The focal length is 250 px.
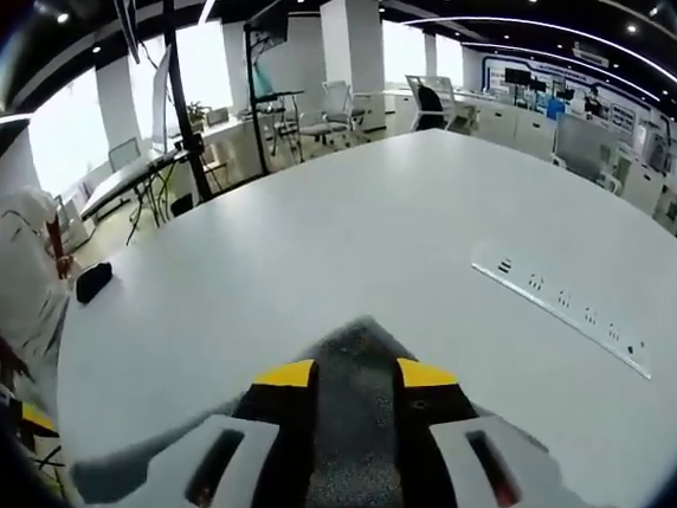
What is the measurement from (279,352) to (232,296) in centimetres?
9.4

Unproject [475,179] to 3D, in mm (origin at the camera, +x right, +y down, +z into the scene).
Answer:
(267, -146, 423)

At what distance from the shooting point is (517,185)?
15.64 inches

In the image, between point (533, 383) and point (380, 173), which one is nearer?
point (533, 383)

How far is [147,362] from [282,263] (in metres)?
0.20

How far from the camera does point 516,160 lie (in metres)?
0.51

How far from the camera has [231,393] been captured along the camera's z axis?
168 mm

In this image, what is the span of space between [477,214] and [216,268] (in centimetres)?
37.1

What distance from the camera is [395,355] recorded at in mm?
181

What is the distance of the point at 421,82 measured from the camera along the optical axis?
1879 millimetres

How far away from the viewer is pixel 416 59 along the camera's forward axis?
411.8cm

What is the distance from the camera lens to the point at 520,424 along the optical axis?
11.3cm

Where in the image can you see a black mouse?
(95,282)

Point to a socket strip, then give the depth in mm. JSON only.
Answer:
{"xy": [560, 300], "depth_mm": 186}

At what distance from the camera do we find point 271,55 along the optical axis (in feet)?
10.64

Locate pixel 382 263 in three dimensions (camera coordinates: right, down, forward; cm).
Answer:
(4.8, 1.0, 26.9)

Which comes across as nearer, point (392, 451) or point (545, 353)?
point (392, 451)

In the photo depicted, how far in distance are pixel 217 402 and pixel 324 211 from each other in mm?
291

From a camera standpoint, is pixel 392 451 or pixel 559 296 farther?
pixel 559 296
